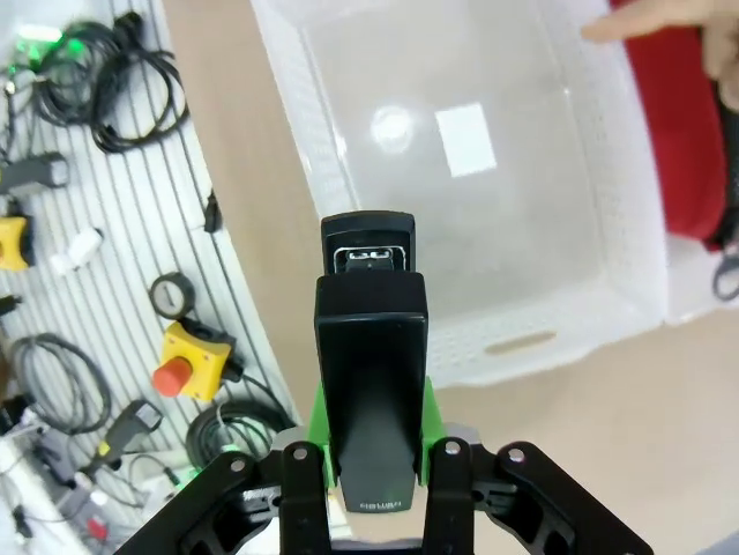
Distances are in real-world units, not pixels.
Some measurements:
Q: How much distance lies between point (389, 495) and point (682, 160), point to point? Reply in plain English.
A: Roughly 28.5 centimetres.
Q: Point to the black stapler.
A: (371, 359)
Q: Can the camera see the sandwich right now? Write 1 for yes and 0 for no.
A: 0
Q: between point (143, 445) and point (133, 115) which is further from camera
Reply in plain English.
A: That would be point (143, 445).
